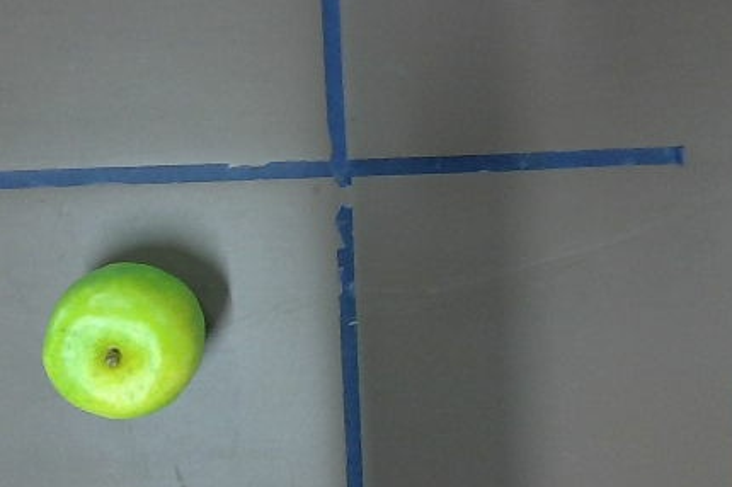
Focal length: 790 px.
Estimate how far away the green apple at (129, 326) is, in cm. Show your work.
Actual size ≈ 7.8 cm
Edge pixels: (100, 414), (149, 267)
Apparent size = √((149 − 100)² + (414 − 267)²) = 155 px
Depth = focal length × actual size / apparent size = 790 × 7.8 / 155 = 39.8 cm
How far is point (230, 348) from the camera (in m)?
0.461
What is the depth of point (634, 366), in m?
0.469
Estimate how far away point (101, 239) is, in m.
0.448
